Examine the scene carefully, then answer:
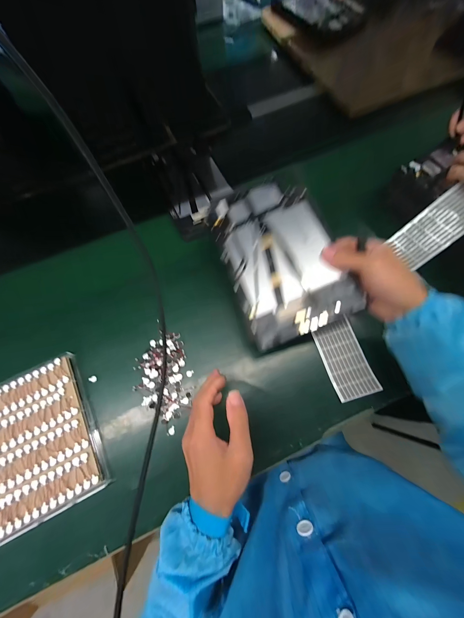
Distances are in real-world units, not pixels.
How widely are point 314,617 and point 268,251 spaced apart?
1.207 feet

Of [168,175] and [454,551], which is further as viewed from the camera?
[168,175]

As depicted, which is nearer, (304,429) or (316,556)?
(316,556)

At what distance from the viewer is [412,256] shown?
0.424 m

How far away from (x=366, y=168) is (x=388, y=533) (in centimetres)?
72.5

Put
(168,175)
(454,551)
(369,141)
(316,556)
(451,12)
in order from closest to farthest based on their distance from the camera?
1. (454,551)
2. (316,556)
3. (168,175)
4. (369,141)
5. (451,12)

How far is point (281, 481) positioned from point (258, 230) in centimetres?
40.9

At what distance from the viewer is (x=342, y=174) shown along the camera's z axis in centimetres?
63.7

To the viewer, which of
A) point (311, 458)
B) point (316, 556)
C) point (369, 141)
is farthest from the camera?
point (369, 141)

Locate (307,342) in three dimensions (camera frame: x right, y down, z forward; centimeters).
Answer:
(13.1, 5.8, 40.3)

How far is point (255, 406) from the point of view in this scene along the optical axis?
14.76 inches

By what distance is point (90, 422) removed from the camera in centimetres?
36.0

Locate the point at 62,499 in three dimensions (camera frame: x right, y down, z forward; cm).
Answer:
(-23.7, 26.6, 32.2)

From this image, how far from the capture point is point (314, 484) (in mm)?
358

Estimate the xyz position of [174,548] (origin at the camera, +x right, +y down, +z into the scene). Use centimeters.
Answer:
(-5.7, 24.1, 23.2)

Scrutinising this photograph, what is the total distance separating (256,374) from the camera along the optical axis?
0.391 meters

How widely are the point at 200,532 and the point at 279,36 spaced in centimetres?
114.3

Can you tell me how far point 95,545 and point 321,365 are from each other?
419 mm

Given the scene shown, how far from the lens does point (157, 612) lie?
229 millimetres

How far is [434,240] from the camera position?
40.6cm

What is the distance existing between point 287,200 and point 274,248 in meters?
0.078

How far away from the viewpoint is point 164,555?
0.227 m

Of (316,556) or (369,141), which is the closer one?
(316,556)
